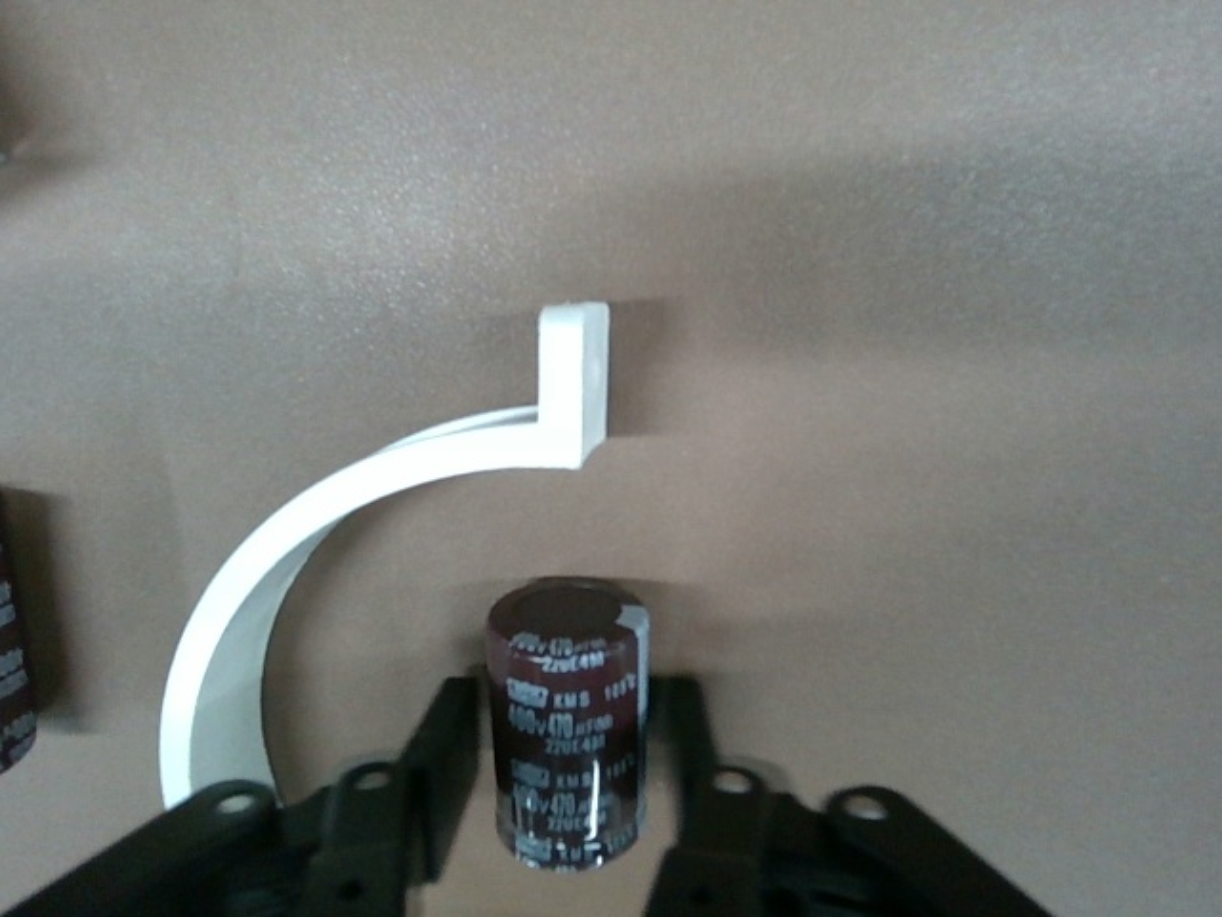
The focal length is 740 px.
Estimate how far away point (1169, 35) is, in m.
0.113
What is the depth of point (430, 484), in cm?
14.7
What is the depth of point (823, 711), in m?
0.153
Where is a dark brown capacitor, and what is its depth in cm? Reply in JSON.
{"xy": [568, 723], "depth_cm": 13.0}
